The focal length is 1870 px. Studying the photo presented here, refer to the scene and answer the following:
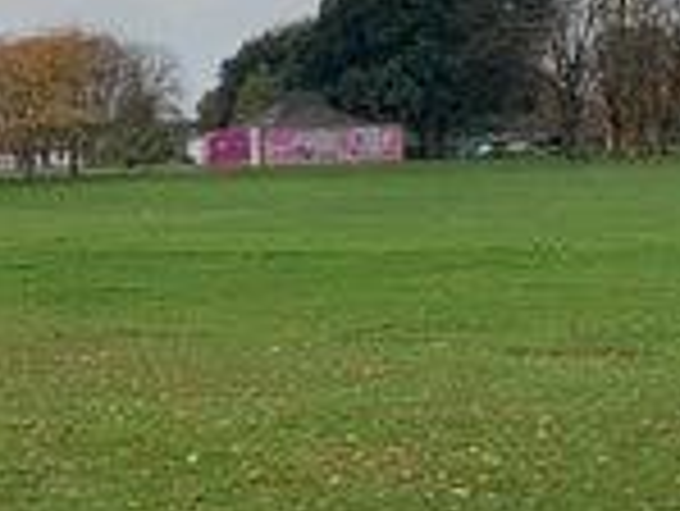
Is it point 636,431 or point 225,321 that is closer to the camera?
point 636,431

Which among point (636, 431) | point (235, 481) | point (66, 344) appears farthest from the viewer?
point (66, 344)

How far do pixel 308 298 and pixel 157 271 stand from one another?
6.23 m

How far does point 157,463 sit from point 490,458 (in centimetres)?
220

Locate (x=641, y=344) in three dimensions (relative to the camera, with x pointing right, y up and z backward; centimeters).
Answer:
(300, -92, -2064)

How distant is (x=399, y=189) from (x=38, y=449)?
60683 millimetres

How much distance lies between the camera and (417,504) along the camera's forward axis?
11.3 metres

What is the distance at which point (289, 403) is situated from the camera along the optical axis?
15972 mm

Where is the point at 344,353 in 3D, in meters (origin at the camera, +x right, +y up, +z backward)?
(0.00, -1.02, -20.04)

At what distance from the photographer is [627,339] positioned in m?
21.1

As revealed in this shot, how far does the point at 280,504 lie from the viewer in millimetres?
11262

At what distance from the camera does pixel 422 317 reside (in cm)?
2402

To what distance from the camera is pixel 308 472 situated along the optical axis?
40.8ft

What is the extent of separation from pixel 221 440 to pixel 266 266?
19.5 meters

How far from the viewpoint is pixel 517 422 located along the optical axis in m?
14.9

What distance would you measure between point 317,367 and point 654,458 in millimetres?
6131

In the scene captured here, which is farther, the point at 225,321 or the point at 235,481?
the point at 225,321

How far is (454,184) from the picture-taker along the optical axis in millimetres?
77729

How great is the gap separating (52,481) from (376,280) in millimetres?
18139

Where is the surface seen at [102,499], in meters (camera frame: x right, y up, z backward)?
(-1.43, -1.48, -11.31)

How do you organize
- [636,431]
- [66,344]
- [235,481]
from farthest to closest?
[66,344]
[636,431]
[235,481]

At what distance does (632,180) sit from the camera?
7766 centimetres
